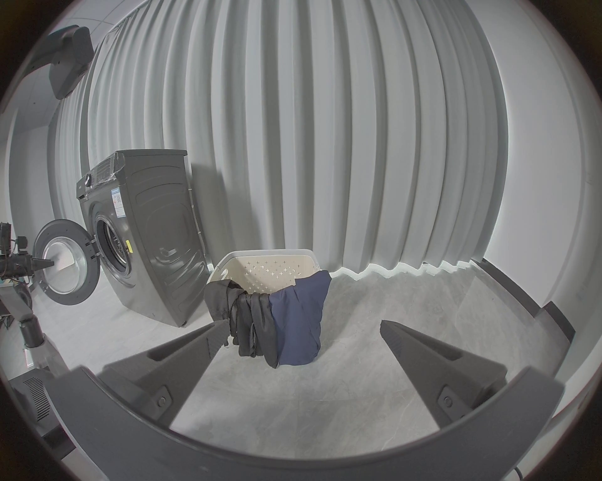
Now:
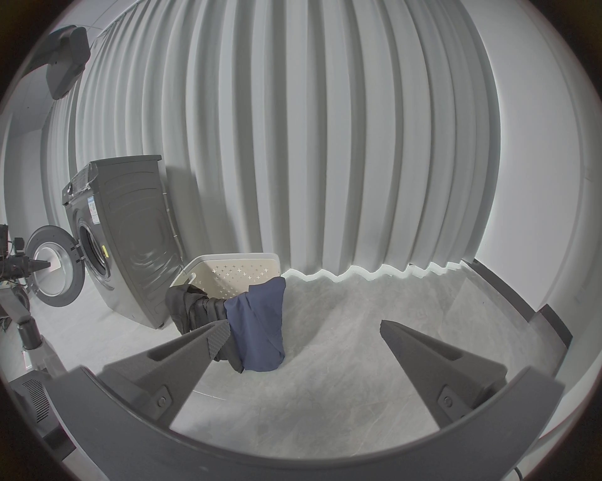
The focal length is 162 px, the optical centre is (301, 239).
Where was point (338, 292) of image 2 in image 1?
[360, 289]
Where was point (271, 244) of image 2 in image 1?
[296, 242]
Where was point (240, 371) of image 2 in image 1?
[274, 366]
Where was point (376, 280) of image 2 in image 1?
[393, 277]
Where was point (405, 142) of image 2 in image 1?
[423, 148]
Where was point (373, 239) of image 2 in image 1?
[392, 238]
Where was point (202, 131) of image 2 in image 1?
[229, 129]
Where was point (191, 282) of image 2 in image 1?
[225, 278]
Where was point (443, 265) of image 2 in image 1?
[454, 264]
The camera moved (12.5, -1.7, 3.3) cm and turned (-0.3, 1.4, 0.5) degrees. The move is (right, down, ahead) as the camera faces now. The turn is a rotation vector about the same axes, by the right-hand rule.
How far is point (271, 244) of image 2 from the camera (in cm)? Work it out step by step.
Same point in image 1: (296, 242)
Lens distortion: small
Without the rotation = (296, 242) rotated by (0.3, -1.4, -0.5) degrees = (292, 241)
Shift in x = 292 - 271 = 21 px
Pixels from centre = 292 - 301 = -9 px
Depth = (focal length * move right - pixels from centre * move ahead) / shift = (162 * 12.5 - (-9) * 3.3) / 21 = (2025 - (-29.7)) / 21 = 2054.7 / 21 = 97.8 cm
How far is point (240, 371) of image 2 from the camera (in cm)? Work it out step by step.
Same point in image 1: (274, 366)
Lens distortion: too large to triangulate
Depth ≈ 49.7 cm
